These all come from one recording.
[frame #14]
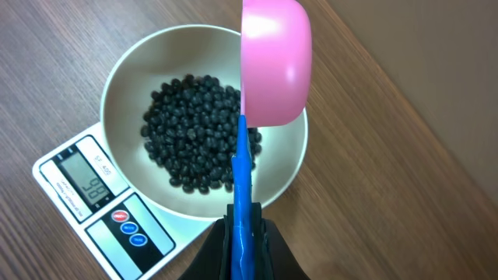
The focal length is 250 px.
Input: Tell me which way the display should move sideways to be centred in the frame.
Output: right
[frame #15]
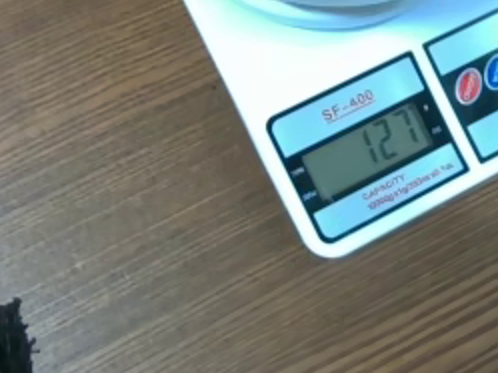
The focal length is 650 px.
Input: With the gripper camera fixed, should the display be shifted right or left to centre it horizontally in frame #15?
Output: left
